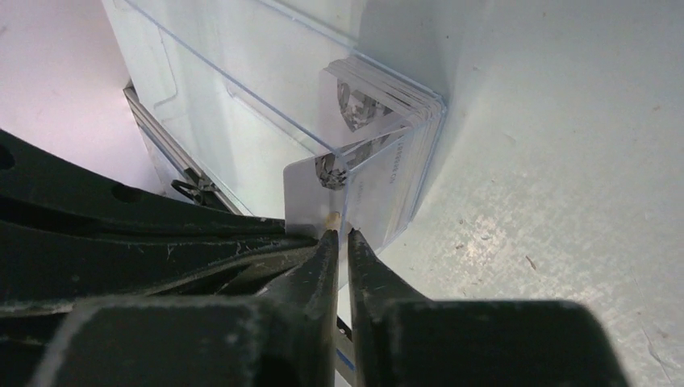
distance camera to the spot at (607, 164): 0.115 m.
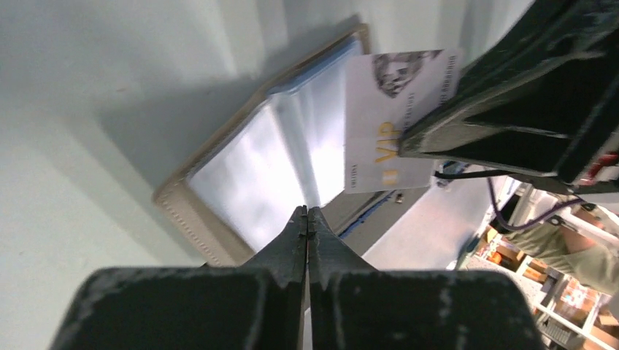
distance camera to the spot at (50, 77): 0.104 m.
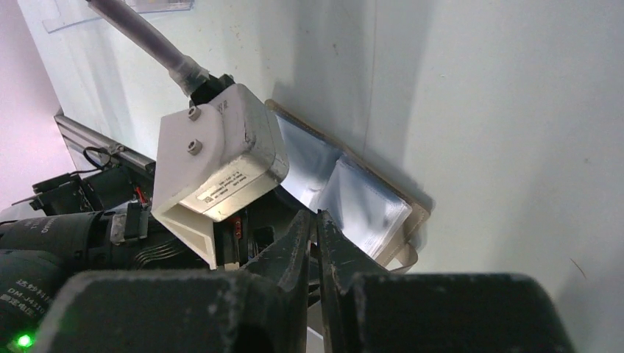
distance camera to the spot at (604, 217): 0.165 m.
